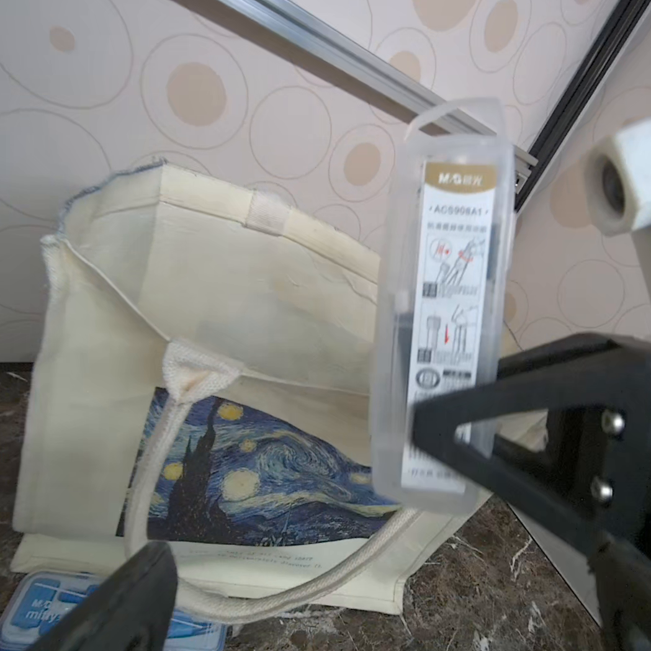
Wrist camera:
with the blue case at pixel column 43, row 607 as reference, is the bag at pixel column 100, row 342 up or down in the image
Up
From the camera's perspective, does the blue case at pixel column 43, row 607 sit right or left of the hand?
Left
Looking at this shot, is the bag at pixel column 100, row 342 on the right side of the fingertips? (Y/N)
N
